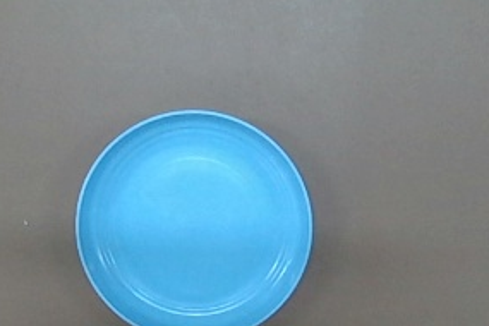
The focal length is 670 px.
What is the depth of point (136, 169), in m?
0.566
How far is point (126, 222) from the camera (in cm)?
57.4
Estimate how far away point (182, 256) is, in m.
0.576
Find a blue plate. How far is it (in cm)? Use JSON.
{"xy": [196, 227], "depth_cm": 57.2}
